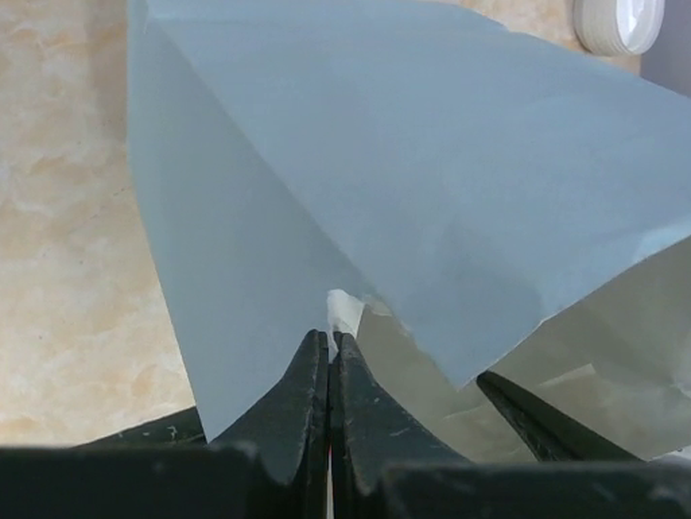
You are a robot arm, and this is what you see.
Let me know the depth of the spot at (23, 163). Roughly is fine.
13 in
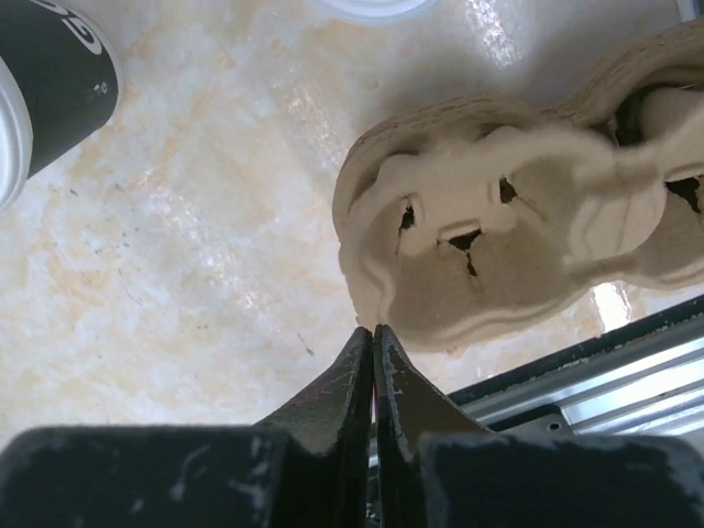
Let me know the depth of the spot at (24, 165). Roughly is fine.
7 in
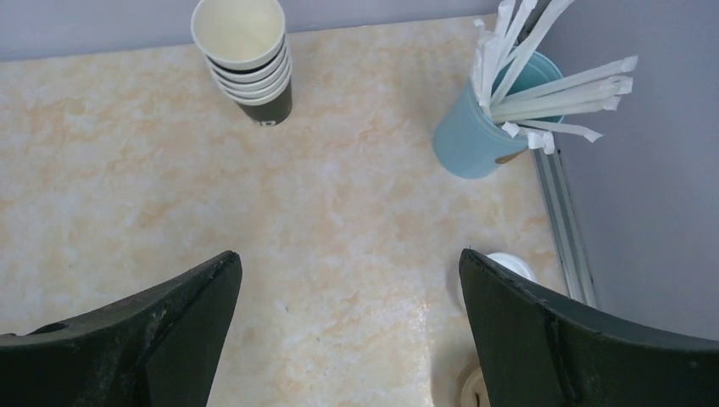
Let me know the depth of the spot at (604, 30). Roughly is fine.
18 in
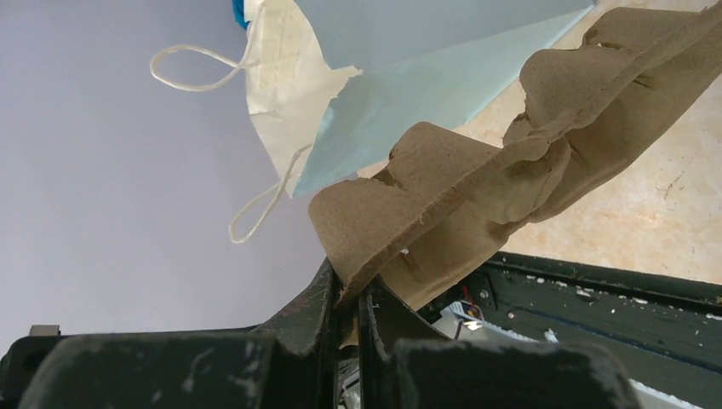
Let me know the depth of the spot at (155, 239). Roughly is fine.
29 in
